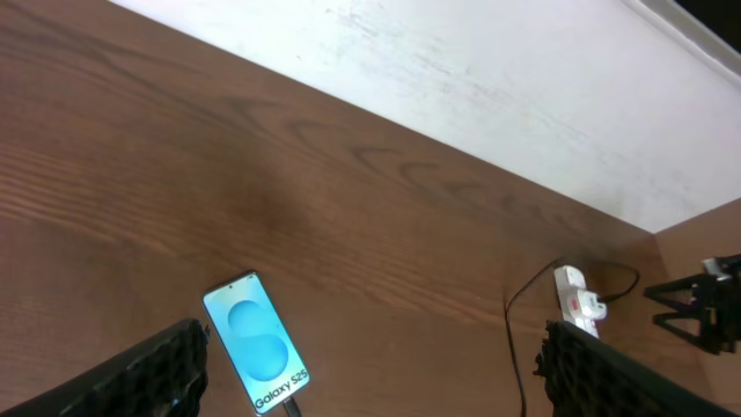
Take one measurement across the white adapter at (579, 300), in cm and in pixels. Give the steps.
Real span ~ 6.4 cm
Opposite edges: (562, 313), (592, 292)
Apparent span = sqrt((592 - 562)**2 + (313 - 292)**2) = 37 px
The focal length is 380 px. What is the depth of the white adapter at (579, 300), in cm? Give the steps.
Distance from the camera = focal length * real span / apparent span = 380 * 6.4 / 37 = 65.7 cm
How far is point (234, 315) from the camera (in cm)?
42.8
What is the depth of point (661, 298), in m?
0.548
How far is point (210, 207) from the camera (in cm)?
47.8
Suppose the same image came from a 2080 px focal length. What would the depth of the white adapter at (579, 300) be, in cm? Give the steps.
Distance from the camera = focal length * real span / apparent span = 2080 * 6.4 / 37 = 359.8 cm
